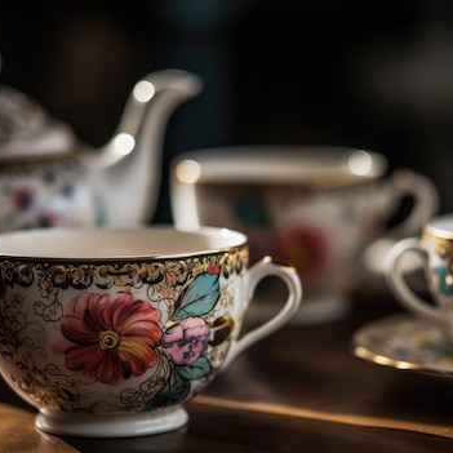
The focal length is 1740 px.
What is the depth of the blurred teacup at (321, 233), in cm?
74.9
